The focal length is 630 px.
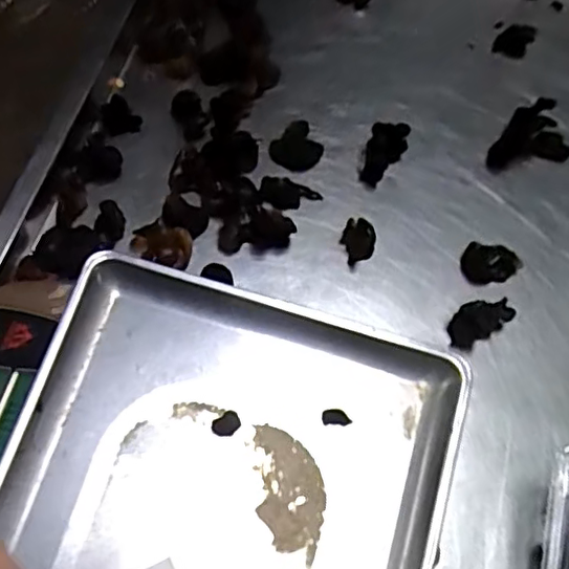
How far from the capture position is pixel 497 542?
18.41 inches

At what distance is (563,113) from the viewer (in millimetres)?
662

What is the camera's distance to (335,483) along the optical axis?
36.1 centimetres

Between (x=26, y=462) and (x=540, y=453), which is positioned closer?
(x=26, y=462)

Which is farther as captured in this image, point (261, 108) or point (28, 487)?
point (261, 108)

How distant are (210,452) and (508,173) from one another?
408 millimetres

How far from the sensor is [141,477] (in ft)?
1.127

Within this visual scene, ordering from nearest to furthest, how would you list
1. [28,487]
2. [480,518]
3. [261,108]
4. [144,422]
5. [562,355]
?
[28,487], [144,422], [480,518], [562,355], [261,108]

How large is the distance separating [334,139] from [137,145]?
176mm

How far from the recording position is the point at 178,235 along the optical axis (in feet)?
1.760

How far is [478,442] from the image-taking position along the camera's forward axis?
0.507 m

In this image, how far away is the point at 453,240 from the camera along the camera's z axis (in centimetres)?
58.7

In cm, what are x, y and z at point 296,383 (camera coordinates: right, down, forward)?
(0.6, 6.0, 38.3)

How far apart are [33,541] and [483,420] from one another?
35.5 cm

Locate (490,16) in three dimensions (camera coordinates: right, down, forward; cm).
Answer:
(19.0, -24.7, 72.0)

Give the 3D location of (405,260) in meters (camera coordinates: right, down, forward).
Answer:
(0.098, -0.015, 0.572)

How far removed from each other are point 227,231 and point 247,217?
0.020m

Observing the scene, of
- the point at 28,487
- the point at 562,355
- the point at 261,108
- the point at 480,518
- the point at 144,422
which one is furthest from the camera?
the point at 261,108

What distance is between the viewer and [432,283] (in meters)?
0.569

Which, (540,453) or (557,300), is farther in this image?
(557,300)

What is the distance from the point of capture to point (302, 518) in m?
0.348

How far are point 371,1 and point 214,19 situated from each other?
0.153 meters

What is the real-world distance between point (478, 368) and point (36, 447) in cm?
35.4
